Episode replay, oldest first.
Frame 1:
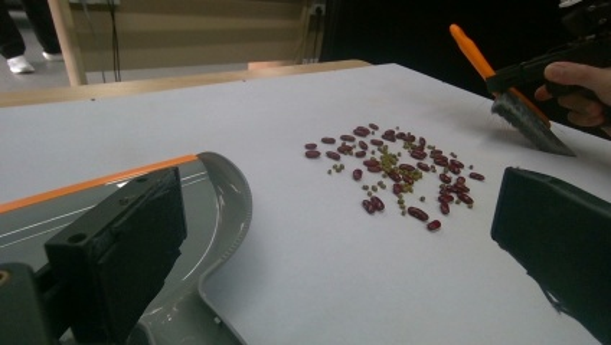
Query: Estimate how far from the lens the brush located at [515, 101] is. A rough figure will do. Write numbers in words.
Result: thirty-nine centimetres
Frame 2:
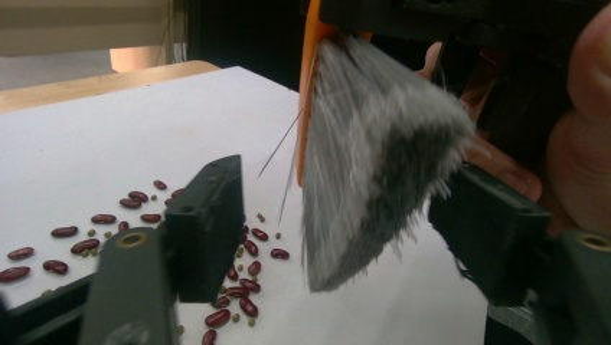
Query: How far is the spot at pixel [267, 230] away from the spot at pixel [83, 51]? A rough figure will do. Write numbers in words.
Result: one hundred sixty centimetres
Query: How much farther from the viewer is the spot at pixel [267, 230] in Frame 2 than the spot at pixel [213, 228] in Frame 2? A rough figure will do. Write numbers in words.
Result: twenty centimetres
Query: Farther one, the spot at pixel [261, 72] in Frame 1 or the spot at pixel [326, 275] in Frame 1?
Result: the spot at pixel [261, 72] in Frame 1
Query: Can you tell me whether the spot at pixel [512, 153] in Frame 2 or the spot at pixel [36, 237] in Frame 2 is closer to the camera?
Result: the spot at pixel [512, 153] in Frame 2
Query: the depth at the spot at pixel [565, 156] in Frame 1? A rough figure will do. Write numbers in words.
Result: forty-one centimetres
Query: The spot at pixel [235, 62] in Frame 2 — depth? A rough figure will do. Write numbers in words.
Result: one hundred twenty-four centimetres
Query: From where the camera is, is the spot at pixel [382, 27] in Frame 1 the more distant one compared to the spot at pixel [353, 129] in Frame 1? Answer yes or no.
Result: yes
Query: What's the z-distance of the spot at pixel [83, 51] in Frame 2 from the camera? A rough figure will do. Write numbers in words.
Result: one hundred forty centimetres
